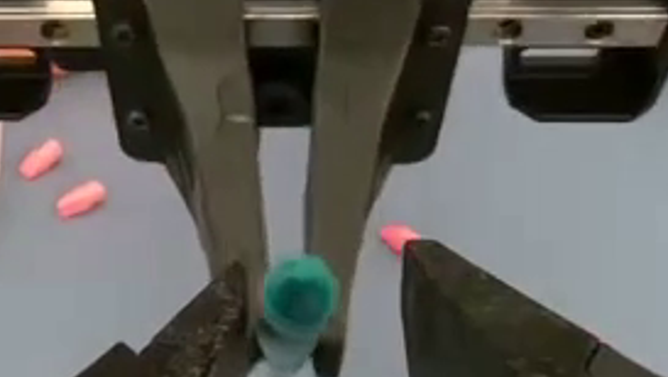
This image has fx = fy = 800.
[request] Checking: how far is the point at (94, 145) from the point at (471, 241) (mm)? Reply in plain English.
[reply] ~214 mm
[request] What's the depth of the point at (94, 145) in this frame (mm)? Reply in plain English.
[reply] I'd say 437 mm.
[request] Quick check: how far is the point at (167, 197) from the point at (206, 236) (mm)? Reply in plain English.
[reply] Around 288 mm.
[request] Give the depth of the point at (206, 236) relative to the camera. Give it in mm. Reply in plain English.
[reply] Roughly 137 mm from the viewpoint.
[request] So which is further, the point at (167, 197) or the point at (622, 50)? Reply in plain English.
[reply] The point at (167, 197) sits farther back.
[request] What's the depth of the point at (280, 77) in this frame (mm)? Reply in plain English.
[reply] It's roughly 179 mm from the lens.
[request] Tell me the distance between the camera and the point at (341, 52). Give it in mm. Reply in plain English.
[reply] Close to 150 mm.
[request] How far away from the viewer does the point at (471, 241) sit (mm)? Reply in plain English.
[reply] Roughly 436 mm from the viewpoint.
